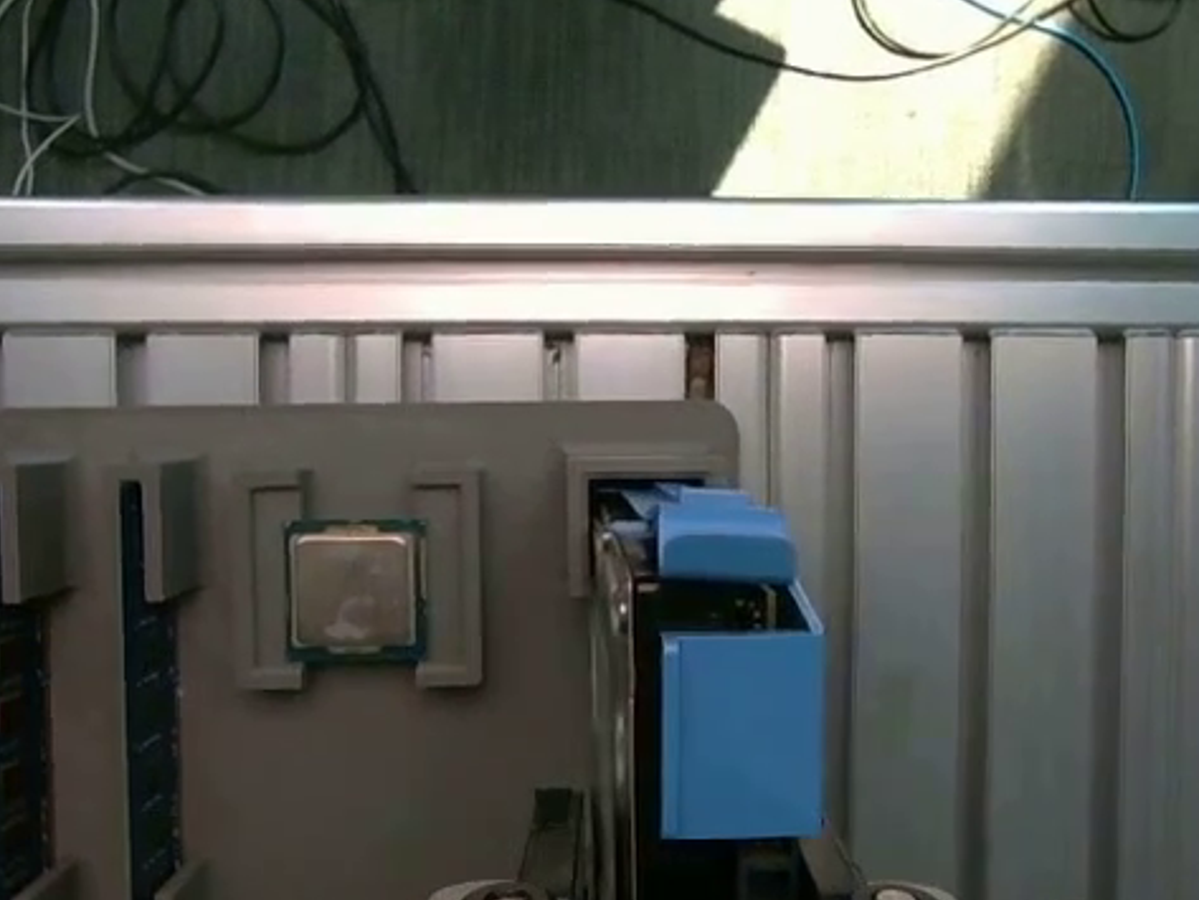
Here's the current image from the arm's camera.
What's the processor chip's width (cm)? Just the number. 3.4
